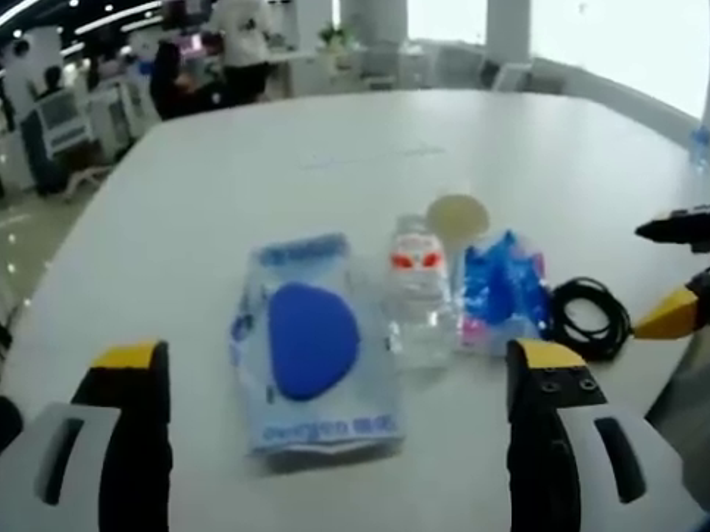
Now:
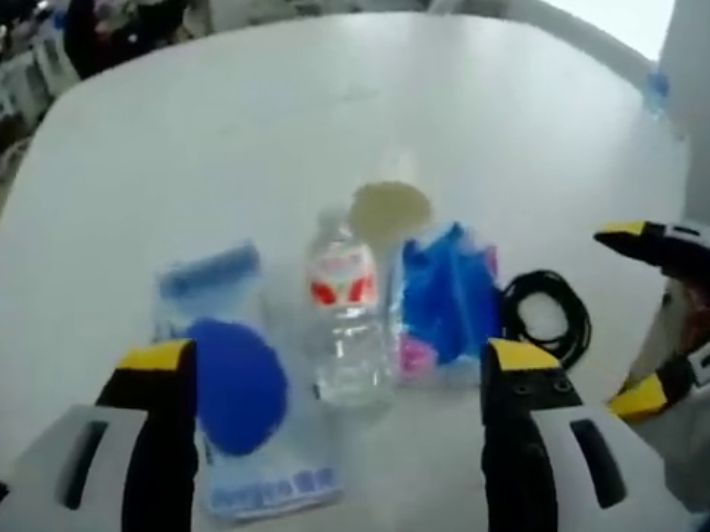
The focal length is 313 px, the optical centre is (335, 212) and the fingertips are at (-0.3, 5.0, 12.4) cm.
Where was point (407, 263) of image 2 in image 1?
[468, 263]
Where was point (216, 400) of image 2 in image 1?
[292, 347]
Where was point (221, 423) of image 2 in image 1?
[291, 370]
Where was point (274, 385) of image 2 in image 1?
[348, 340]
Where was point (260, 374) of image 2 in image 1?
[336, 330]
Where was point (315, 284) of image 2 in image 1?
[395, 257]
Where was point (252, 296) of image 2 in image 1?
[338, 269]
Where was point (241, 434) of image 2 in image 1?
[309, 380]
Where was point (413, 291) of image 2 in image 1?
[473, 284]
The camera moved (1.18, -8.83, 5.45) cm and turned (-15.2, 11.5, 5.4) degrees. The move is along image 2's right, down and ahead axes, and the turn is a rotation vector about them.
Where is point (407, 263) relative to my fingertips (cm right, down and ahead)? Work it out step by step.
Match in image 1: (468, 263)
Lens distortion: small
With the camera's turn undone = (468, 263) rotated by (15.2, -11.5, -5.4) degrees = (398, 170)
Disparity in y = 170 - 263 = -93 px
Pixels from centre = 170 - 212 = -42 px
Depth = (focal length × move down - pixels from centre × move ahead) / disparity = (313 × (-8.83) - (-42) × 5.45) / (-93) = (-2763.79 - (-228.9)) / (-93) = -2534.89 / (-93) = 27.3 cm
Right of the camera ≈ 6.4 cm
Down from the camera ≈ 4.6 cm
Offset = (right, down, depth) - fingertips = (6.4, 4.6, 27.3) - (-0.3, 5.0, 12.4) = (6.7, -0.4, 14.9) cm
Would closing now pinch that exact spot? no
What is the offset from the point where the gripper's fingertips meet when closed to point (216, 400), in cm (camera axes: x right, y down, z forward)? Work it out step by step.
Match in image 1: (292, 347)
Lens distortion: too large to triangulate
Estimated depth ≈ 18.6 cm
Right of the camera ≈ -8.7 cm
Down from the camera ≈ 13.7 cm
Offset = (right, down, depth) - fingertips = (-8.7, 13.7, 18.6) - (-0.3, 5.0, 12.4) = (-8.4, 8.7, 6.2) cm
Would closing now pinch that exact spot? no
